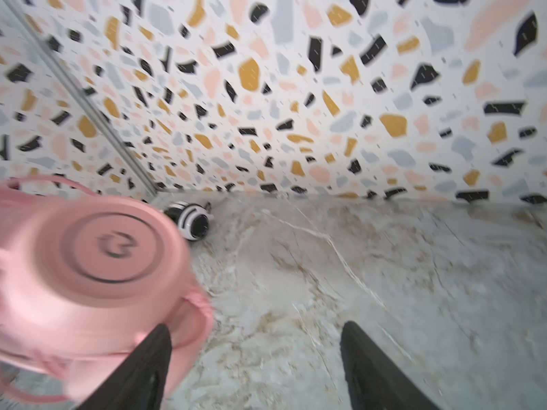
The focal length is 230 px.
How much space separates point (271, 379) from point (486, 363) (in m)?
0.330

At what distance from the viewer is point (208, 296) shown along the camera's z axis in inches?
21.52

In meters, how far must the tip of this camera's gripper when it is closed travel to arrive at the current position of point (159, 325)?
0.037

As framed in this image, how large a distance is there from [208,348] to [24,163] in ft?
2.255

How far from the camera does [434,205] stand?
0.563 meters

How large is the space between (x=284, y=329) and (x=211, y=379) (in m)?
0.164

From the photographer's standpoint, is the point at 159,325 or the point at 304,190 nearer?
the point at 159,325

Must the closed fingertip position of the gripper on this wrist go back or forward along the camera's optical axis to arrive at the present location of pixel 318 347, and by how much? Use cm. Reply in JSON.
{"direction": "forward", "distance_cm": 33.4}

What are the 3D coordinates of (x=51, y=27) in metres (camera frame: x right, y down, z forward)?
(-0.579, -0.434, 0.550)

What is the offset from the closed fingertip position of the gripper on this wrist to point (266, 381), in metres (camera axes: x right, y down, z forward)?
(-0.007, 0.245, 0.317)

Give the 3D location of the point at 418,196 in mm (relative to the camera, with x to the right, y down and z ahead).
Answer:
(353, -19, 596)

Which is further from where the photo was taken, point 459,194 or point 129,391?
point 459,194

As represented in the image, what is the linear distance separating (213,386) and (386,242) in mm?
445

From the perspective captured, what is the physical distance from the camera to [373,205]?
1.975 feet

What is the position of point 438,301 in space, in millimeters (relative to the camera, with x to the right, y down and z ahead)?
(290, 160, 433)

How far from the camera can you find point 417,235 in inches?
20.57

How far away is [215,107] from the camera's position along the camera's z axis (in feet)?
1.931

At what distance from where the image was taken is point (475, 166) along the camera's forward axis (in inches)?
19.80

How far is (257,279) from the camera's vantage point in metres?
0.544

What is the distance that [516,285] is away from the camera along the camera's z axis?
0.423 meters

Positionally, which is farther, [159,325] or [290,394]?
[290,394]

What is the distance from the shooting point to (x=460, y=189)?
1.798ft

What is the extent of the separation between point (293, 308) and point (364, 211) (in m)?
0.287

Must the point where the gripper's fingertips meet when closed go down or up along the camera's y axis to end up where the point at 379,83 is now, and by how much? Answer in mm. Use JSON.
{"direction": "up", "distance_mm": 264}

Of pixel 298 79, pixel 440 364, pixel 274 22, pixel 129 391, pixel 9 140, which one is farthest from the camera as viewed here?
pixel 9 140

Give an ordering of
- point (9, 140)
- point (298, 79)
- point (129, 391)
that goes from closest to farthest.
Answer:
point (129, 391) < point (298, 79) < point (9, 140)

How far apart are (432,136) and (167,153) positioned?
29.50 inches
